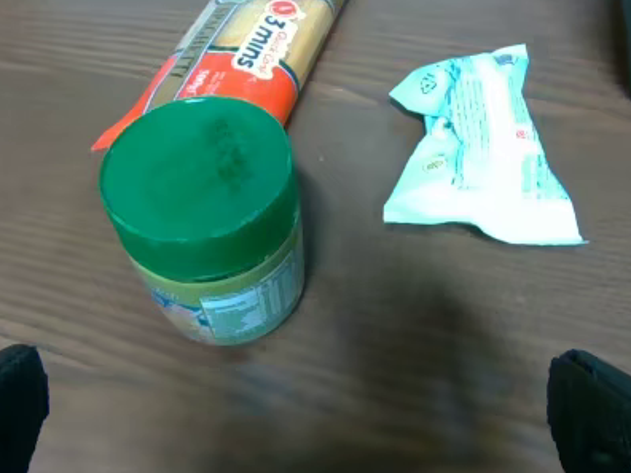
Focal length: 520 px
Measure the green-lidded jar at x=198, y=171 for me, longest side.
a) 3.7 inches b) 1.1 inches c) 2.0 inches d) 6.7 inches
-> a
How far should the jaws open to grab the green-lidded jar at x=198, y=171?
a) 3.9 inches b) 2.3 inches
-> b
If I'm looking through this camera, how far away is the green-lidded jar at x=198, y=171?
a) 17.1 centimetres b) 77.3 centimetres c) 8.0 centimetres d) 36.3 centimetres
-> a
